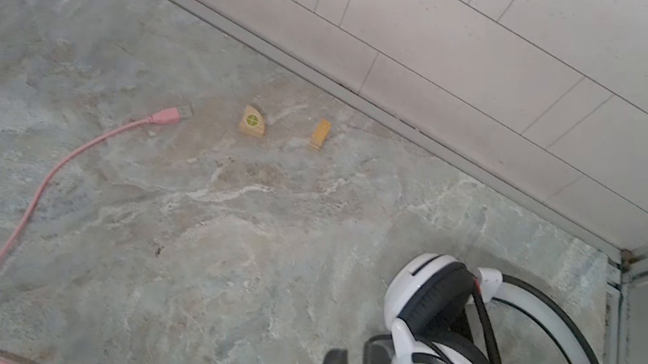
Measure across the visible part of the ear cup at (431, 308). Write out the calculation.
Real size ≈ 7.7 cm
Opposite edges: (411, 329), (469, 271)
Apparent size = √((469 − 411)² + (329 − 271)²) = 82 px
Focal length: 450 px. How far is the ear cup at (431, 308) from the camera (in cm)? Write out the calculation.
Depth = focal length × real size / apparent size = 450 × 7.7 / 82 = 42.3 cm
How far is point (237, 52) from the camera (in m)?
0.60
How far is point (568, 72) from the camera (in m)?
0.50
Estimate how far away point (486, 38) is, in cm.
51.1
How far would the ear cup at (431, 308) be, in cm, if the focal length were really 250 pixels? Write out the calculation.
Depth = focal length × real size / apparent size = 250 × 7.7 / 82 = 23.5 cm
